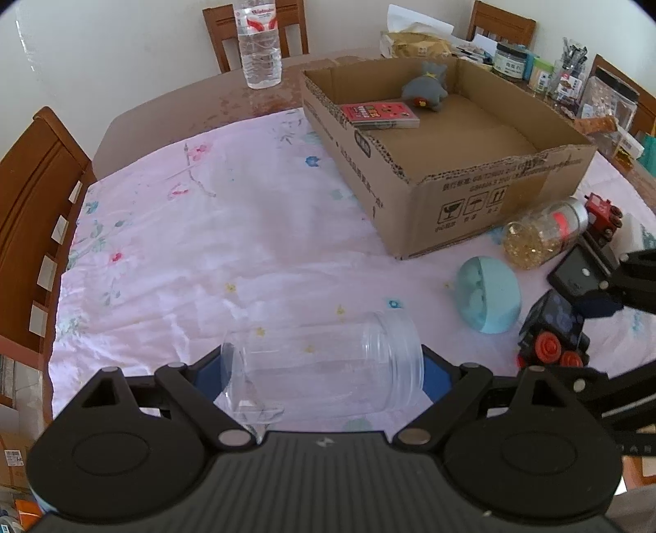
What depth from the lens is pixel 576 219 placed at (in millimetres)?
190

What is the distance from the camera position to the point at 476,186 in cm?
17.8

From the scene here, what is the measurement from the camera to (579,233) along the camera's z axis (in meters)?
0.19

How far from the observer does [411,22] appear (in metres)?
0.41

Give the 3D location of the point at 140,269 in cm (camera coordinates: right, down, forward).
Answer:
(-15.9, -0.6, 23.0)

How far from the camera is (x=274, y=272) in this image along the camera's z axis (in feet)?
0.72

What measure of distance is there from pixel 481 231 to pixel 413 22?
0.48m

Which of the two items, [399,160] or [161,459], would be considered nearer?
[161,459]

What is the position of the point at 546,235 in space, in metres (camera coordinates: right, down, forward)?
(0.164, -0.030, 0.182)

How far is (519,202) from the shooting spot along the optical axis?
21.6 centimetres

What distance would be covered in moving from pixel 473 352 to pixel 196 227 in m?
0.24

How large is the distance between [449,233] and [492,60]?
630 mm

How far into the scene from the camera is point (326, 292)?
0.21 metres

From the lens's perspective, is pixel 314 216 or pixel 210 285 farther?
pixel 314 216

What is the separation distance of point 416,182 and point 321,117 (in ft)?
0.53

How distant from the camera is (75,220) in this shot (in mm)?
286

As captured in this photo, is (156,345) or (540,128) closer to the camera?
(156,345)
